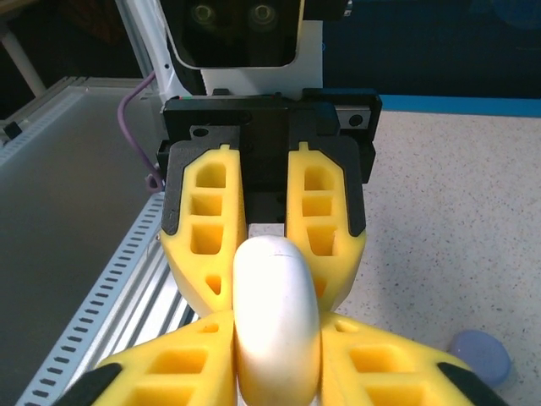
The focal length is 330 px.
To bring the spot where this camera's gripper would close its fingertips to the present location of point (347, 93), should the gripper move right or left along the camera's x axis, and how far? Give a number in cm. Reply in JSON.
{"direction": "right", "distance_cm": 3.2}

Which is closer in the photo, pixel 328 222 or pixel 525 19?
pixel 328 222

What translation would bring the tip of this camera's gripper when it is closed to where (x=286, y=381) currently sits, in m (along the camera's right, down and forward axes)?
(0.002, 0.004, -0.021)

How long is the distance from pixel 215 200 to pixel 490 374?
0.316m

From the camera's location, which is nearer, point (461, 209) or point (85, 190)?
point (461, 209)

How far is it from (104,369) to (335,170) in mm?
89

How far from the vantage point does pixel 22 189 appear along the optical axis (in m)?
0.556

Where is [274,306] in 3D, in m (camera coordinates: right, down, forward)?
(0.001, 0.023, 0.074)

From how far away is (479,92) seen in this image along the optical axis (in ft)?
2.153

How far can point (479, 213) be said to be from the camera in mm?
443

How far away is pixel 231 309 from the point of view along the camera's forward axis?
0.097 m

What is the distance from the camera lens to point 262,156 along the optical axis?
14.9 centimetres

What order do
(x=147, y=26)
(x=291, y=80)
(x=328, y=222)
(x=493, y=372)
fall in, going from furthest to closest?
(x=147, y=26) > (x=493, y=372) > (x=291, y=80) > (x=328, y=222)

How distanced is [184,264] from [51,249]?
1.497ft

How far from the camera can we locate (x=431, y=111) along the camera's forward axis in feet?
2.083

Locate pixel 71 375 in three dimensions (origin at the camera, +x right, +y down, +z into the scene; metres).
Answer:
(-0.206, 0.174, 0.337)

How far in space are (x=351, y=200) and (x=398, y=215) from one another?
37.0cm

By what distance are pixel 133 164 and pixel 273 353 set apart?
573 mm

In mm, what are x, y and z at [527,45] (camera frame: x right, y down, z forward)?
(456, -287, 583)

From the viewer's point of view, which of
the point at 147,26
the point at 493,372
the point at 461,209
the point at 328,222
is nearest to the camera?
the point at 328,222

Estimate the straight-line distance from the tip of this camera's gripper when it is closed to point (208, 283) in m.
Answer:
0.025

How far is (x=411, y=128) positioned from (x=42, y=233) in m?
0.621

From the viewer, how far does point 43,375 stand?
33.9 cm

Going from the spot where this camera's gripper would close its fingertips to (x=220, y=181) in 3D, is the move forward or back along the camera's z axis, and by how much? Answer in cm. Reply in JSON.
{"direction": "forward", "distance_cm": 3.0}

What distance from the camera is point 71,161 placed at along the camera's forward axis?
601mm

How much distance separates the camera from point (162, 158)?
0.154 metres

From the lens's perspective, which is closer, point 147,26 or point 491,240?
point 147,26
